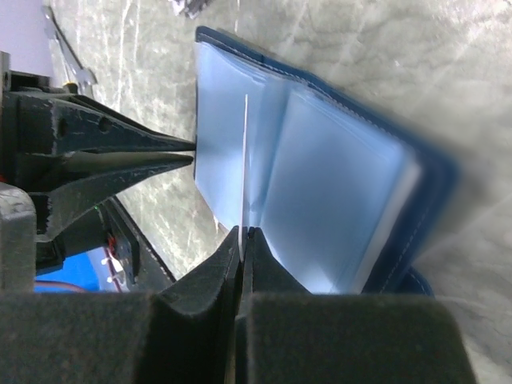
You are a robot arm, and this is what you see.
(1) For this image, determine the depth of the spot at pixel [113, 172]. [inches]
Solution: 7.1 inches
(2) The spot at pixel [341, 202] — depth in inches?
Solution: 4.8 inches
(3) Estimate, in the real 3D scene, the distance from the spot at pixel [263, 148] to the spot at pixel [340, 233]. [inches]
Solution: 1.9 inches
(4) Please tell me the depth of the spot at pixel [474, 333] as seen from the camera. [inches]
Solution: 4.6 inches
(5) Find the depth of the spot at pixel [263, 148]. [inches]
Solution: 5.8 inches
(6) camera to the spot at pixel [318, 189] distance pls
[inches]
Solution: 5.1 inches
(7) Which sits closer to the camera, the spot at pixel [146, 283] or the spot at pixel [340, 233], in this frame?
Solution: the spot at pixel [340, 233]
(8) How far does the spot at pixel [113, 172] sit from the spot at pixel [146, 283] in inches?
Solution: 10.8 inches
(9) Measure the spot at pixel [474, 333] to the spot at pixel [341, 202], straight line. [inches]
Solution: 2.5 inches
